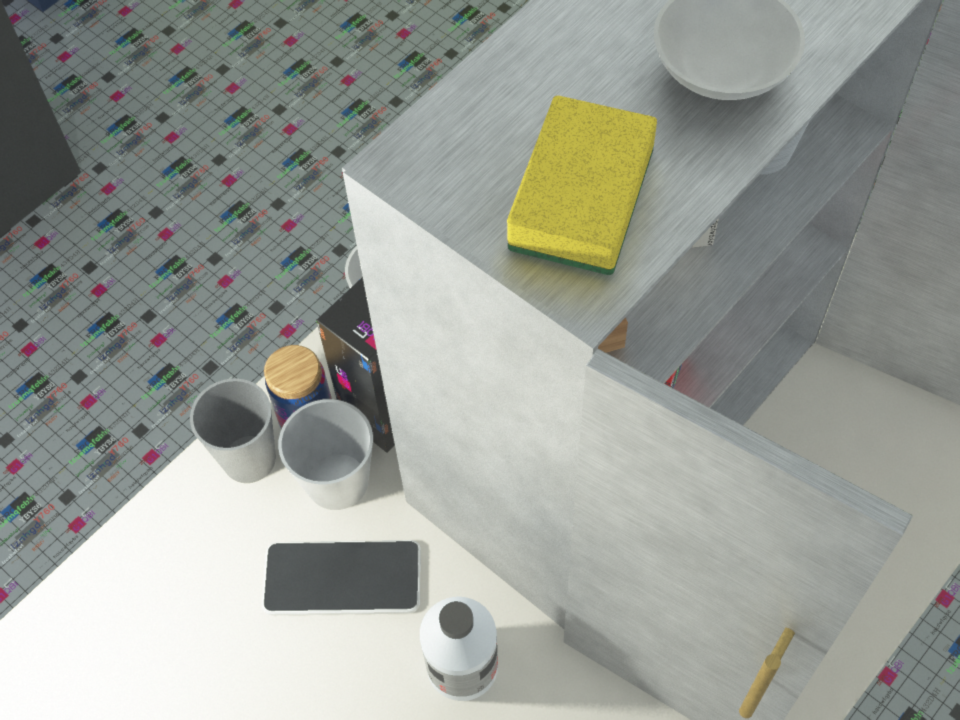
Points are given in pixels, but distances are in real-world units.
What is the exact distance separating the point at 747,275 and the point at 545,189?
0.277 m

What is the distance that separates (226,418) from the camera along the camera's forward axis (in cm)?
136.0

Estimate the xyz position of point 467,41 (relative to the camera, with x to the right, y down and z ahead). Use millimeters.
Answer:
(-27, -688, 2878)

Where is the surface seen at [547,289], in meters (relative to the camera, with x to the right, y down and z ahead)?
(0.042, -0.044, 0.836)

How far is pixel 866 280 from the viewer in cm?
130.4

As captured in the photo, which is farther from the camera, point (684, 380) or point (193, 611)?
point (193, 611)

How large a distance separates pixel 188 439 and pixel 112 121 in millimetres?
786

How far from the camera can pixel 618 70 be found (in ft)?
3.032

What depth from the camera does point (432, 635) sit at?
1.173 m

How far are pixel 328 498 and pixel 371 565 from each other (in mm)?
79

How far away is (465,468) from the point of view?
1.148 metres

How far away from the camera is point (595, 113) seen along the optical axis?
86.4cm

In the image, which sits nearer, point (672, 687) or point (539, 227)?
point (539, 227)

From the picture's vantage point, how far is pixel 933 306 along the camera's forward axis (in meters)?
1.284

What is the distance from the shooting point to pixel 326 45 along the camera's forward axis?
2885mm

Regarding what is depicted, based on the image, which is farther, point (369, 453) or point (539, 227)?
point (369, 453)

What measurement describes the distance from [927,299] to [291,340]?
1465 millimetres
